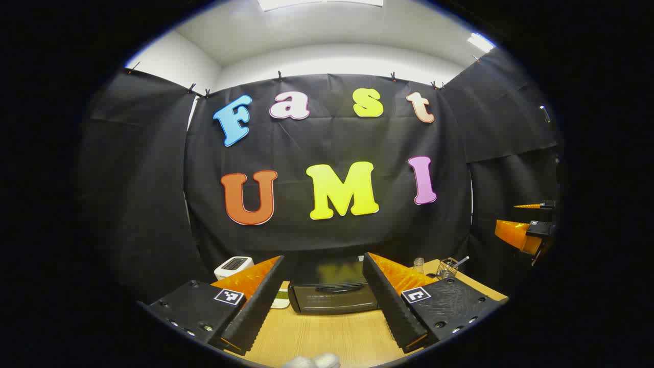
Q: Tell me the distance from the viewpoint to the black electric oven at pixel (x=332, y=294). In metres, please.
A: 0.366 m
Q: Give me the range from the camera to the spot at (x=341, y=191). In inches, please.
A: 30.8 in
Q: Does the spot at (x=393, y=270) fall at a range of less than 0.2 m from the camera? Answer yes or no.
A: yes
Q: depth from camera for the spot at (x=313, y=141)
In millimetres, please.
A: 787 mm
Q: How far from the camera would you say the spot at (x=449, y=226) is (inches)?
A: 30.0 in
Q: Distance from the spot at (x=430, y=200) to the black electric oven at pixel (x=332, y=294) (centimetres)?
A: 74.9 cm
